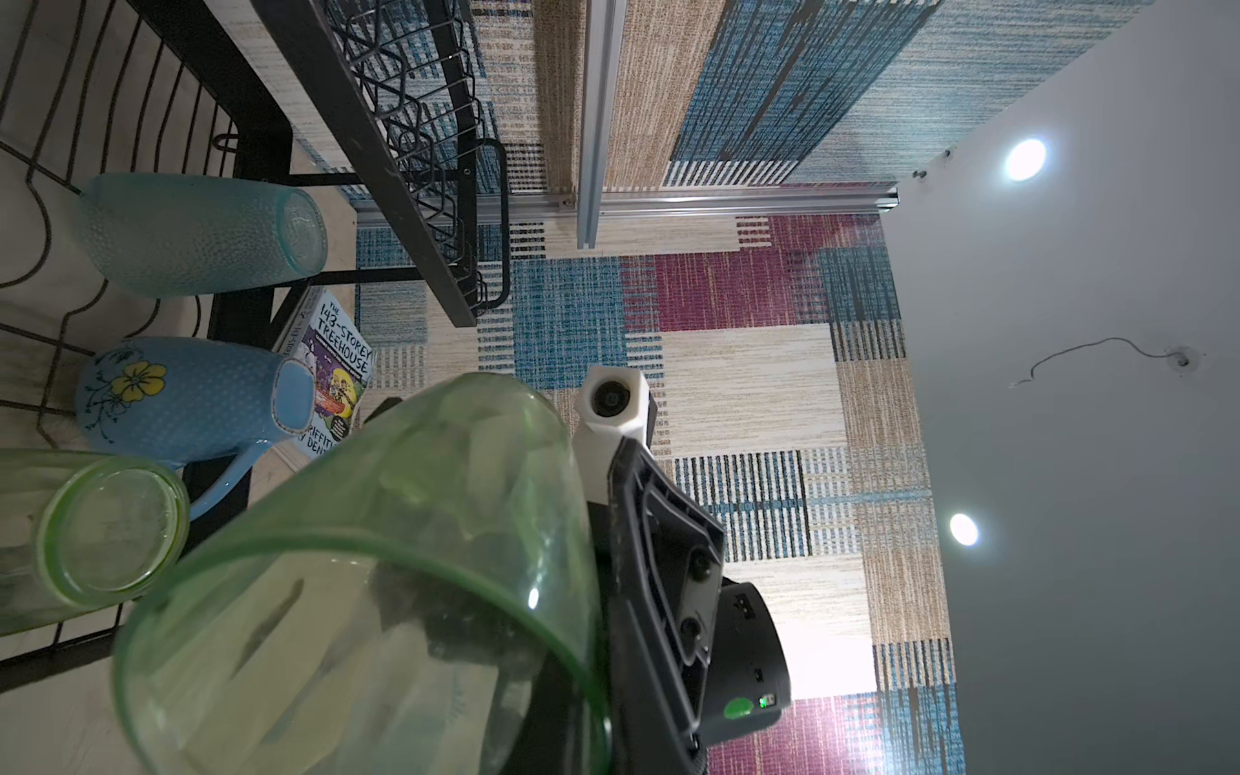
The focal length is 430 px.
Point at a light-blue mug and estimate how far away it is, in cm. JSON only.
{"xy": [194, 394], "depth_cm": 27.3}
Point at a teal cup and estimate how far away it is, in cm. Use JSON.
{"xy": [194, 230], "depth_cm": 27.8}
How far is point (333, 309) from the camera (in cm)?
57.4
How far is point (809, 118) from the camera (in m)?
0.595
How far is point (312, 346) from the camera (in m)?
0.519
